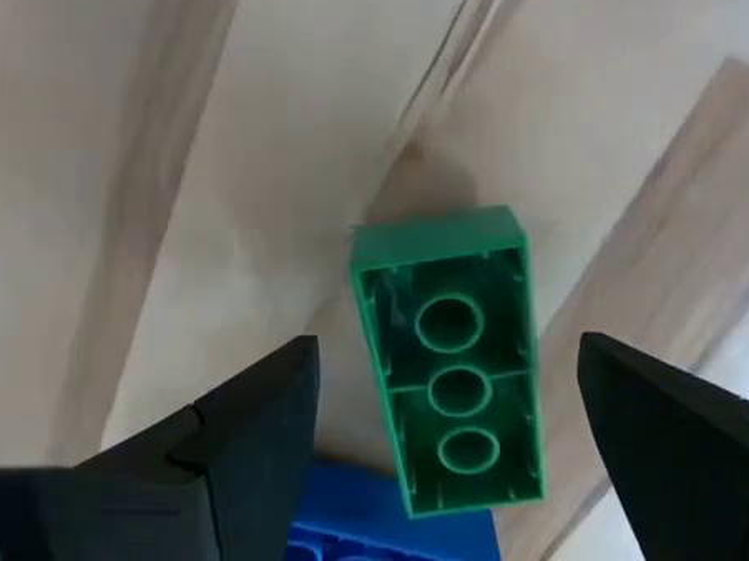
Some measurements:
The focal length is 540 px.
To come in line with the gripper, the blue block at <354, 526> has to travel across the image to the right.
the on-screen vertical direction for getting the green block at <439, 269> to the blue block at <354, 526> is down
